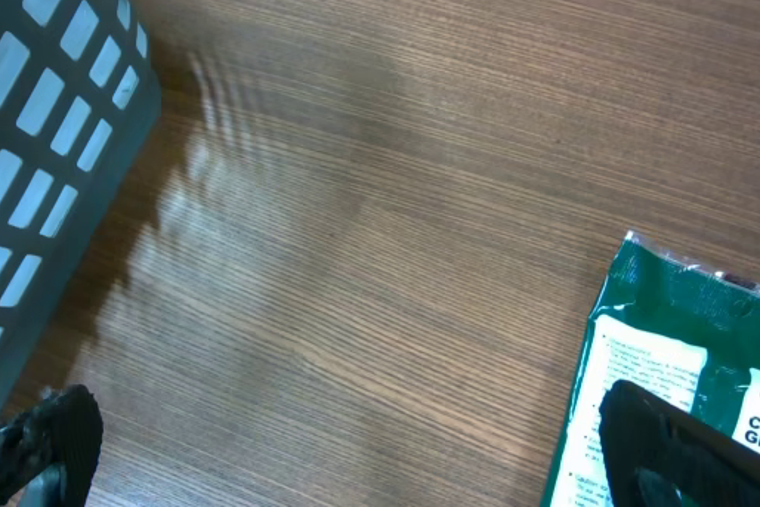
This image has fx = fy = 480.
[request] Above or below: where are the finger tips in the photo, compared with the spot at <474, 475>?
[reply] above
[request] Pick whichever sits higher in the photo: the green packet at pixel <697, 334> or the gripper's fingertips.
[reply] the green packet at pixel <697, 334>
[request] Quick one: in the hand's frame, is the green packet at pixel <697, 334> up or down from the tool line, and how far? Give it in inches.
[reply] down by 2.8 inches
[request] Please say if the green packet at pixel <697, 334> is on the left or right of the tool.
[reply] right
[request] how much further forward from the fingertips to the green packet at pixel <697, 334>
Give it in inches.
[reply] 4.7 inches
